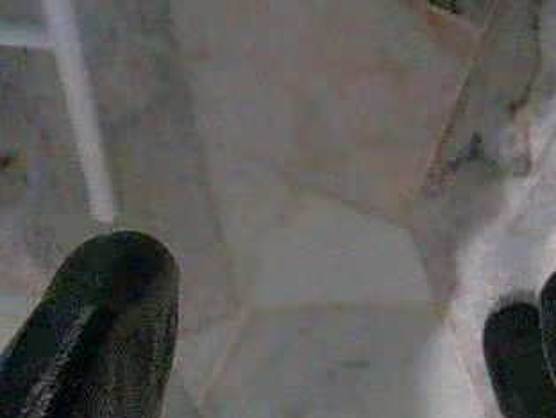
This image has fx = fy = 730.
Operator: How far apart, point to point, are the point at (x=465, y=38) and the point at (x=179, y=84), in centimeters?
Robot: 26.7 cm
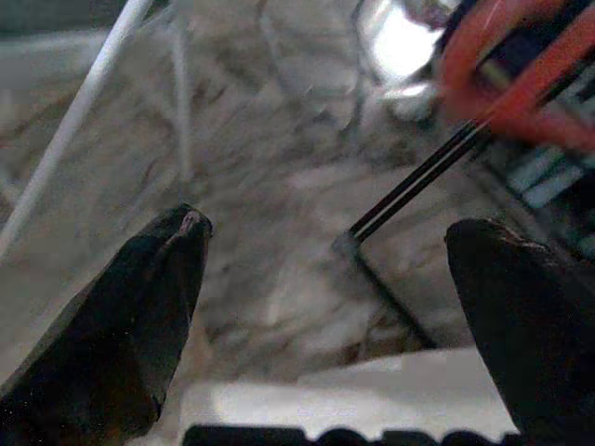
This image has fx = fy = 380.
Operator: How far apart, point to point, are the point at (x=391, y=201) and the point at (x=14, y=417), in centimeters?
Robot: 76.6 cm
